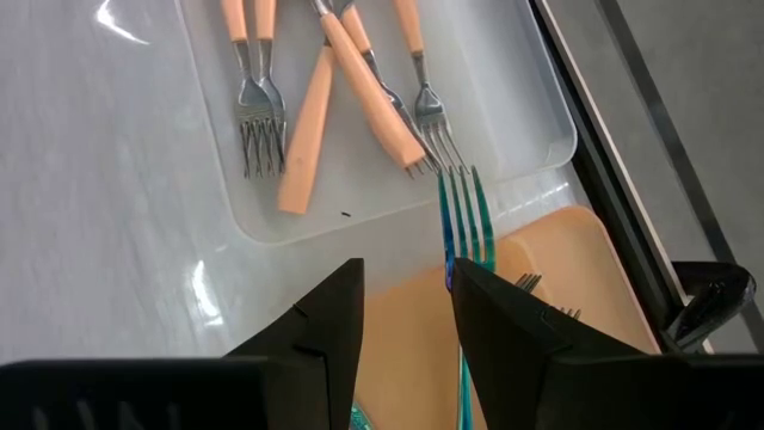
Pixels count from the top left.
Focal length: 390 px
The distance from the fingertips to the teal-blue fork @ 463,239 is 87mm.
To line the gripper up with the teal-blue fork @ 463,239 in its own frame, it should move 30mm right and 23mm down.
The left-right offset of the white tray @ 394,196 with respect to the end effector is 2mm left.
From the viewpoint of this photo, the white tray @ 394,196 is 258mm away.
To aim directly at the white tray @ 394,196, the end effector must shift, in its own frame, down.
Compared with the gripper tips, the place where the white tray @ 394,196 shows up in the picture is higher.
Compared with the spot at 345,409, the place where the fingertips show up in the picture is higher.
